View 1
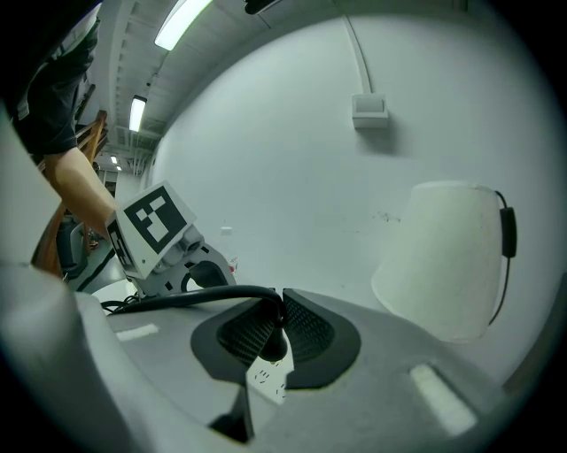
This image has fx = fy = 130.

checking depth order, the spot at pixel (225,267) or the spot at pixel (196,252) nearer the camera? The spot at pixel (196,252).
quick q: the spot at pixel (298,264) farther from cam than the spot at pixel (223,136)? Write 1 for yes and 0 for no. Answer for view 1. 0
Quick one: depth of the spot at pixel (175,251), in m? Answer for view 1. 0.127 meters.
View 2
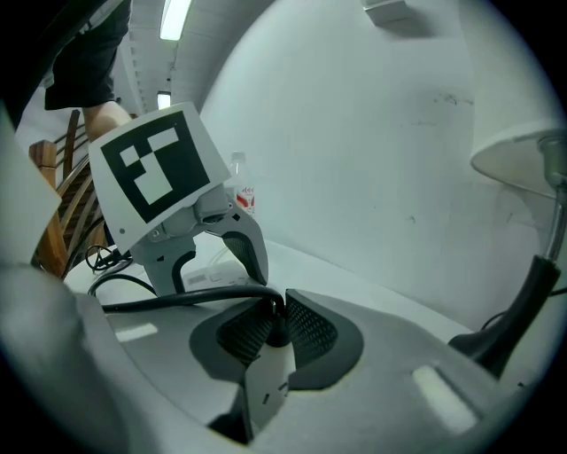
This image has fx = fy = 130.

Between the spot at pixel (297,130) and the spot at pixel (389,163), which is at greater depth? The spot at pixel (297,130).
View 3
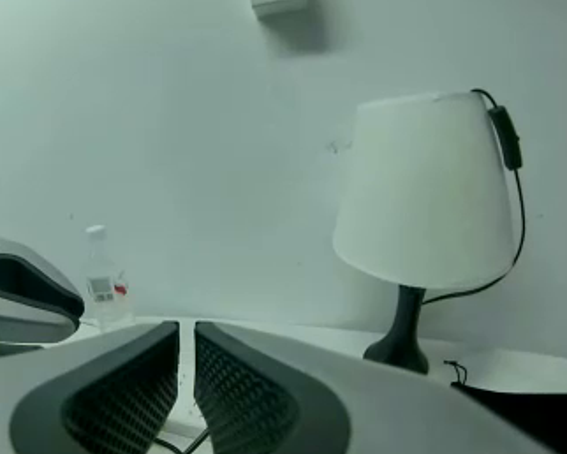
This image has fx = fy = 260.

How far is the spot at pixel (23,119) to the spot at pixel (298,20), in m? 0.671 meters.
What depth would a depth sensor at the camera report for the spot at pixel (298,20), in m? 0.357 meters.
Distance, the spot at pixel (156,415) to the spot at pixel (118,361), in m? 0.036 meters.
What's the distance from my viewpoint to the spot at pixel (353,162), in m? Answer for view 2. 0.207 meters.
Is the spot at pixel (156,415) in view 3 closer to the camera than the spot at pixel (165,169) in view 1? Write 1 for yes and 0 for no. 1
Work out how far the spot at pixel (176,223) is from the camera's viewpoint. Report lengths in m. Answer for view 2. 0.087 meters.
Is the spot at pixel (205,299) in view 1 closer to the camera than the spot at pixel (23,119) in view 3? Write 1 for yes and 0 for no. 1
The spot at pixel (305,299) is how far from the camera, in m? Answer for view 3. 0.488 meters.
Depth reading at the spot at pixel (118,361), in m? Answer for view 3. 0.063 meters.
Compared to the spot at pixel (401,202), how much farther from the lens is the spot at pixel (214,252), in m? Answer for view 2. 0.129 meters.
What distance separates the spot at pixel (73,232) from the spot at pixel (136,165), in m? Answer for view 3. 0.258 meters.
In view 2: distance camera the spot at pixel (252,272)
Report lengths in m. 0.169 meters.
